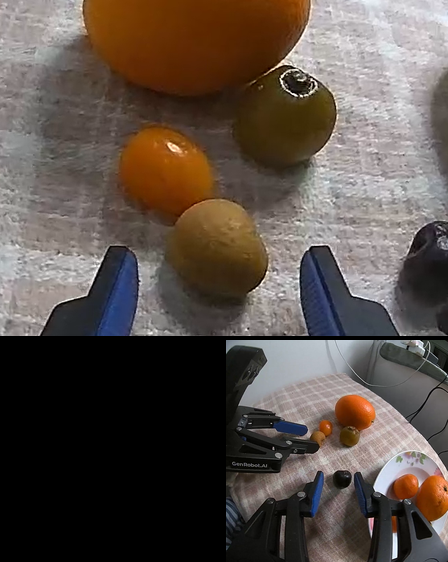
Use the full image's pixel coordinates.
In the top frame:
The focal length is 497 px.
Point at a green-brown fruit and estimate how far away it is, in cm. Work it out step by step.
Location: (283, 114)
Edges: (257, 163), (309, 74)
Apparent size = √((309 − 257)² + (163 − 74)²) = 103 px
Real size ≈ 3.3 cm
Depth = focal length × real size / apparent size = 497 × 3.3 / 103 = 15.9 cm
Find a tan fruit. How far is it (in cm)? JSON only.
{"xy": [219, 246], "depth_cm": 12.2}
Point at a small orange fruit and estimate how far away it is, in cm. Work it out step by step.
Location: (166, 170)
Edges: (124, 194), (201, 148)
Apparent size = √((201 − 124)² + (194 − 148)²) = 90 px
Real size ≈ 2.6 cm
Depth = focal length × real size / apparent size = 497 × 2.6 / 90 = 14.4 cm
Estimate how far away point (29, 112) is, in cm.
15.2
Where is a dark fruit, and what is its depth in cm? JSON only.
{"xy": [442, 262], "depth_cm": 13.9}
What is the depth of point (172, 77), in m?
0.152
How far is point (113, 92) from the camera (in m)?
0.167
